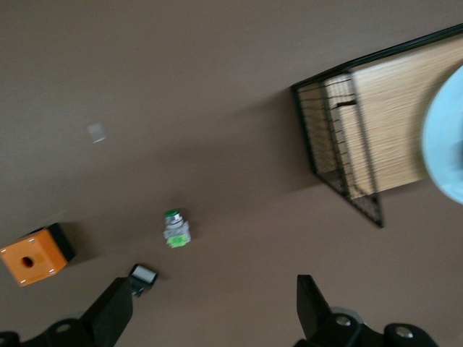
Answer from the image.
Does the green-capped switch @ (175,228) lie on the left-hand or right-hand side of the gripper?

left

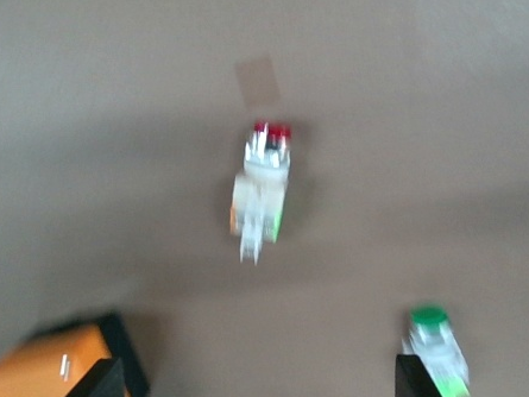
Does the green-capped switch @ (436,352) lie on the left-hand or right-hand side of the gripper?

right

